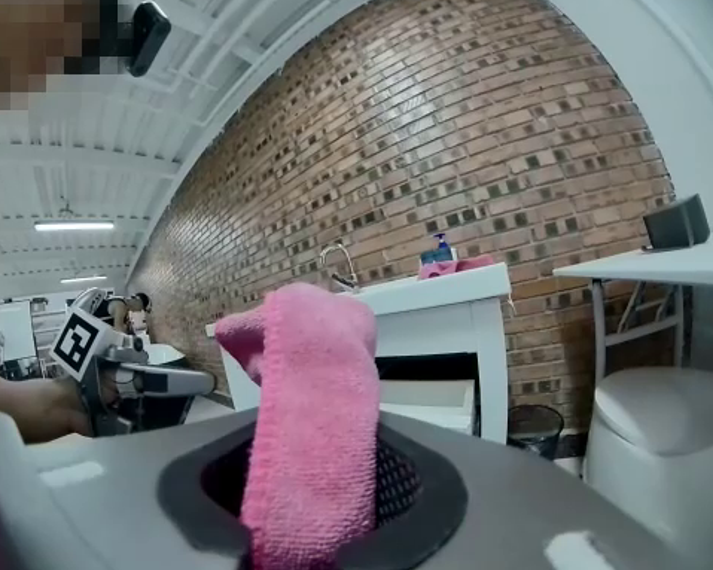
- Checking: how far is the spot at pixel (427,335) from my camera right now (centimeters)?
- 42.6 centimeters
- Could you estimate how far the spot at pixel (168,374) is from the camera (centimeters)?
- 16.6 centimeters
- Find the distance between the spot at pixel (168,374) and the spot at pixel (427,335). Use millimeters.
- 415 millimeters
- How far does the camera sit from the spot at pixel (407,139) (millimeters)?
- 856 millimeters
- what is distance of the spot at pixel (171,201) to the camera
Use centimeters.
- 215.7 centimeters
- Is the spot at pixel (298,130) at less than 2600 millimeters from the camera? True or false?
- true
